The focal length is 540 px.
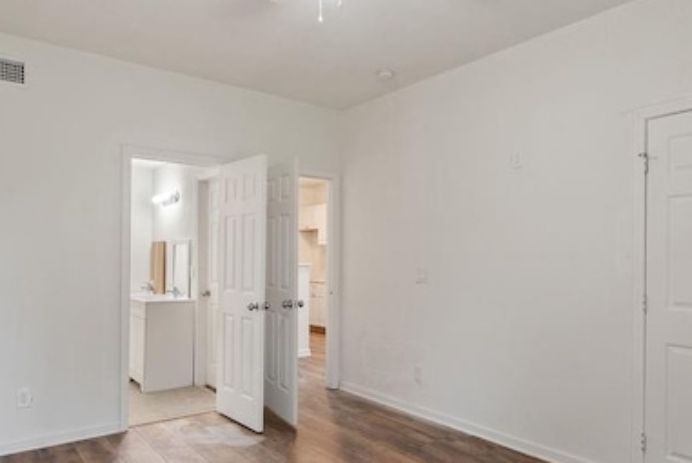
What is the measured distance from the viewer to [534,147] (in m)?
3.46

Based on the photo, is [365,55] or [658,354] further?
[365,55]

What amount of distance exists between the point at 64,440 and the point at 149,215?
379 centimetres

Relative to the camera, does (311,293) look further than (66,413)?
Yes

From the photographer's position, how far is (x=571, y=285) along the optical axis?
3.17 metres

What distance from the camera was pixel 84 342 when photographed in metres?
3.85

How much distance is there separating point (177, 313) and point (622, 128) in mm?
4224

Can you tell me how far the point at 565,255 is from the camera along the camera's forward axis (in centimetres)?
322

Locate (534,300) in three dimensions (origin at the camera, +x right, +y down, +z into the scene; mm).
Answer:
(1231, 453, 3374)

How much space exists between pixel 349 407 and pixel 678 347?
2.67 m

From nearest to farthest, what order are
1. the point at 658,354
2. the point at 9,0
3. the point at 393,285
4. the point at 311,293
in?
the point at 658,354, the point at 9,0, the point at 393,285, the point at 311,293

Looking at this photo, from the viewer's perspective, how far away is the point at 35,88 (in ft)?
12.5

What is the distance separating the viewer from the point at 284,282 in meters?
4.34

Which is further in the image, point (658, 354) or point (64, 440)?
point (64, 440)

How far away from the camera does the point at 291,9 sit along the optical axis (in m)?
3.25

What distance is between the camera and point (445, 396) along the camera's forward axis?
13.2 ft

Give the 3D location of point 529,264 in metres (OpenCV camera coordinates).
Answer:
(1.21, 0.22, 3.43)

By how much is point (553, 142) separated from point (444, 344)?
1.69m

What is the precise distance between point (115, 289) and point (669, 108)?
3712 millimetres

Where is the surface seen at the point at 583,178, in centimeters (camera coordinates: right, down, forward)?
(144, -31, 317)

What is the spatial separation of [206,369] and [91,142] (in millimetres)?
2497

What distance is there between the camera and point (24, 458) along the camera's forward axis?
3451 millimetres

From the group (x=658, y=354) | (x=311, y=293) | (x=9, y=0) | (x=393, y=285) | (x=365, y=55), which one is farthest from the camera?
(x=311, y=293)
